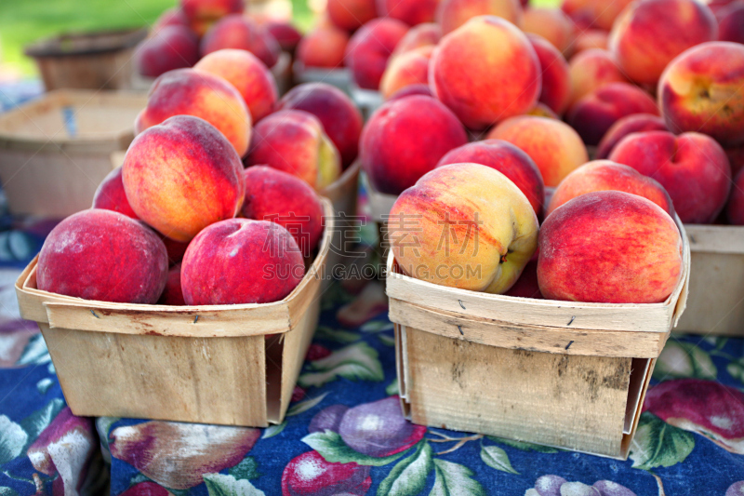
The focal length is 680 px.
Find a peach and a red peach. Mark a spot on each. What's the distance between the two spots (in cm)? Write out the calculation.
Peach: pixel (464, 229), depth ≈ 35.3 cm
Red peach: pixel (610, 250), depth ≈ 34.2 cm
Gap in the image plane ≈ 7.3 cm
Depth gap = 35.3 - 34.2 = 1.1 cm
Straight-line distance = √(gap in the image plane² + depth gap²) = √(7.3² + 1.1²) = 7.4 cm
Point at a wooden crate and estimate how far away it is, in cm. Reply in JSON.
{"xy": [178, 354], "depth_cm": 36.2}
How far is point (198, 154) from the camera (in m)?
0.40
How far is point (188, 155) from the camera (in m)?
0.40
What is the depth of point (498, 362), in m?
0.35
